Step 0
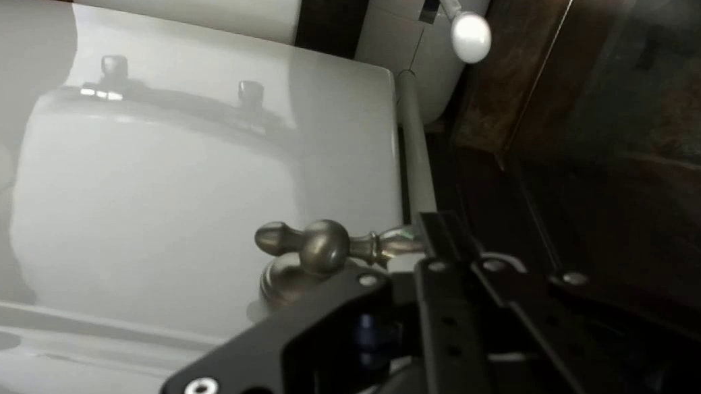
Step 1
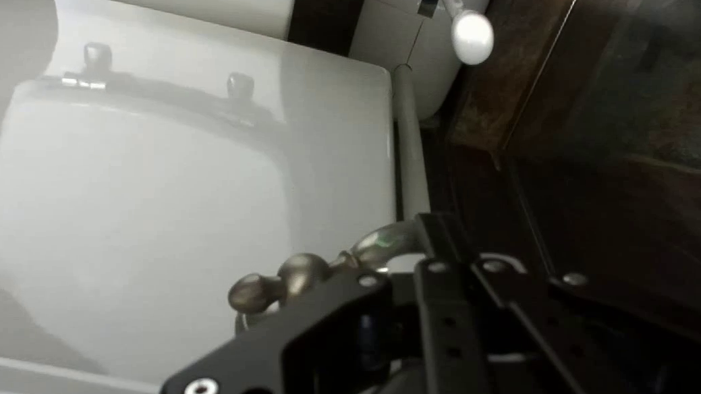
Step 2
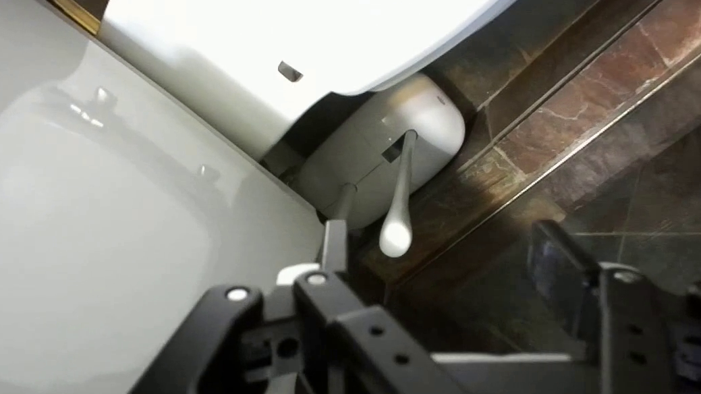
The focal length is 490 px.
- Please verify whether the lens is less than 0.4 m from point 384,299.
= No
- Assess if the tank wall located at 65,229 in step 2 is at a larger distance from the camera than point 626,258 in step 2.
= No
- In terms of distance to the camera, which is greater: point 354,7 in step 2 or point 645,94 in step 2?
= point 645,94 in step 2
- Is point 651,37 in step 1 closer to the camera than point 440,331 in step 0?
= No
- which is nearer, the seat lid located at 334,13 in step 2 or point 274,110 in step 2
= seat lid located at 334,13 in step 2
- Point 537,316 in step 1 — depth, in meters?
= 0.100
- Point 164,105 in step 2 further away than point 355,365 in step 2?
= Yes
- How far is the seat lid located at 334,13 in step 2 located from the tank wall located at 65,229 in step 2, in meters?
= 0.251
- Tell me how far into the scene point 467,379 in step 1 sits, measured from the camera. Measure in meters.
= 0.080
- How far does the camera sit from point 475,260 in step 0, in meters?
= 0.134
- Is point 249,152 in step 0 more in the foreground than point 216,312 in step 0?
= No
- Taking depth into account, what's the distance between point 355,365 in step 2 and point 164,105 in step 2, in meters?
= 0.425
